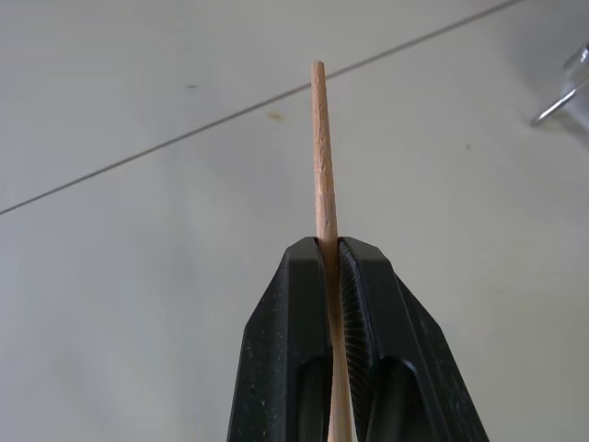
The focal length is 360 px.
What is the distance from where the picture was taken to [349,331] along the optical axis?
0.256ft

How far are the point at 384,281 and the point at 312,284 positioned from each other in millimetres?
15

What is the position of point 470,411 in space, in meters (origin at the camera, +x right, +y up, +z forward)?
(0.028, -0.030, 0.057)

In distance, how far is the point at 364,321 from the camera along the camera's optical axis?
0.068 meters

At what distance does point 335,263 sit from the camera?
0.094 m

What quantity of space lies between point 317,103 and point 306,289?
0.214 feet

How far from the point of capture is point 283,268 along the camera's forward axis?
2.95 inches

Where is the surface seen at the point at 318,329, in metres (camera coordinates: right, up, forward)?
(0.004, -0.018, 0.063)

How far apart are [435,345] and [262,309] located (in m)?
0.031

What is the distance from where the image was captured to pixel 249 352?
0.205 feet

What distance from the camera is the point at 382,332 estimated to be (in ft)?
0.209

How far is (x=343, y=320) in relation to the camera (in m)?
0.085

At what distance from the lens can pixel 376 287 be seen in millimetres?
72

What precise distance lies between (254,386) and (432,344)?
0.031 meters

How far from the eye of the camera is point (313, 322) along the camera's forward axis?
6.4 cm

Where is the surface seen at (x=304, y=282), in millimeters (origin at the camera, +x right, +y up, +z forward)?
(2, -11, 70)
